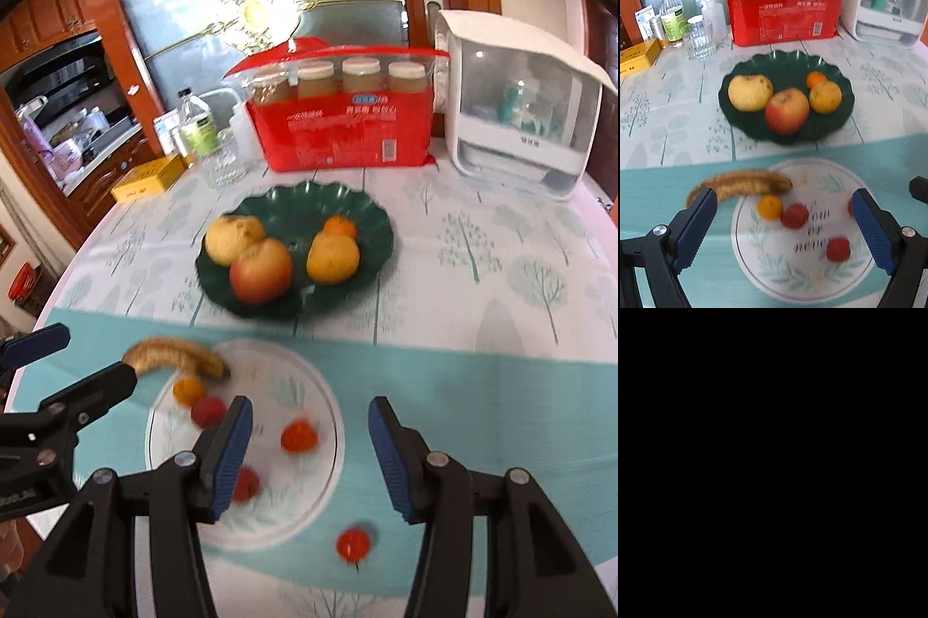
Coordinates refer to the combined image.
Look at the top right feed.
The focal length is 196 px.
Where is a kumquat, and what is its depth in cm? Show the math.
Pixel: (770, 207)
Endpoints: (757, 203), (781, 212)
Span in pixels = √((781 - 757)² + (212 - 203)²) = 26 px
Real span ≈ 3.0 cm
Depth = focal length · real span / span in pixels = 196 · 3.0 / 26 = 22.6 cm
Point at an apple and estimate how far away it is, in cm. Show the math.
Pixel: (787, 111)
Endpoints: (770, 128), (804, 94)
Span in pixels = √((804 - 770)² + (128 - 94)²) = 48 px
Real span ≈ 6.8 cm
Depth = focal length · real span / span in pixels = 196 · 6.8 / 48 = 27.8 cm
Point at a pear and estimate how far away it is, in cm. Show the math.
Pixel: (750, 92)
Endpoints: (727, 93), (773, 93)
Span in pixels = 773 - 727 = 46 px
Real span ≈ 7.2 cm
Depth = focal length · real span / span in pixels = 196 · 7.2 / 46 = 30.7 cm
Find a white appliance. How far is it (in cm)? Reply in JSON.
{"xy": [891, 5], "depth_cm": 38.4}
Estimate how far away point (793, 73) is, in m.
0.385
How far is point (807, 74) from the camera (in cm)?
38.3
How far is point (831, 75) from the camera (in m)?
0.371
